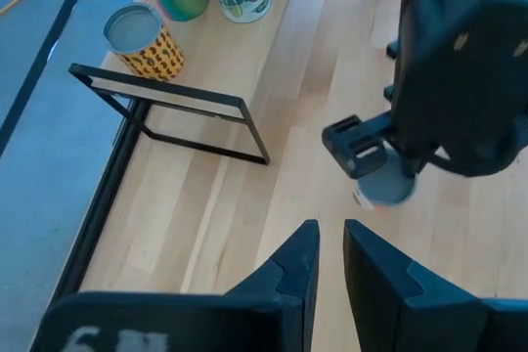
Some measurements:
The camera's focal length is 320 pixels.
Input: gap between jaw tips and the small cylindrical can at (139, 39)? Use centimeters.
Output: approx. 32.1 centimeters
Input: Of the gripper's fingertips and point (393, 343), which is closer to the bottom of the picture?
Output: point (393, 343)
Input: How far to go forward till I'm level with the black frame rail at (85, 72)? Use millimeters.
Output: approx. 266 millimeters
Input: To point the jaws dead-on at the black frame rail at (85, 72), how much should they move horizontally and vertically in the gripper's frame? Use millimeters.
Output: 247 millimeters left, 48 millimeters up
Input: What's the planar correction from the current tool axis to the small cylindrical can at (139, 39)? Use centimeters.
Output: 17.7 centimeters left, 8.1 centimeters up
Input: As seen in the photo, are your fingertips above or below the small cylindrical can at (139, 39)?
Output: below
